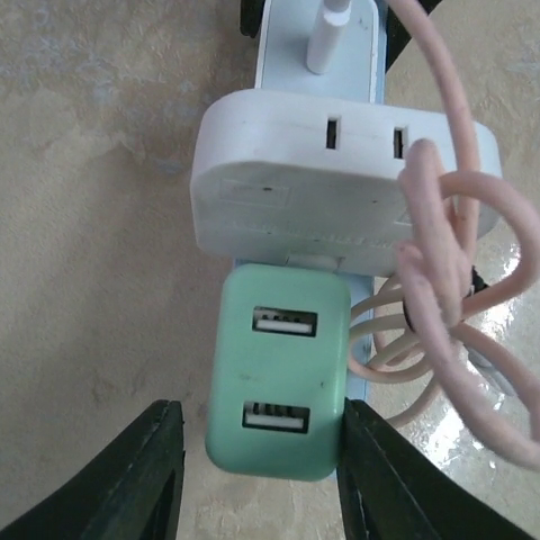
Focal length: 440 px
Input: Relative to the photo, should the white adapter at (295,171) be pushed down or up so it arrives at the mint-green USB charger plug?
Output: Down.
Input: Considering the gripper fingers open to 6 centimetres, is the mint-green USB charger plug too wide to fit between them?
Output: No.
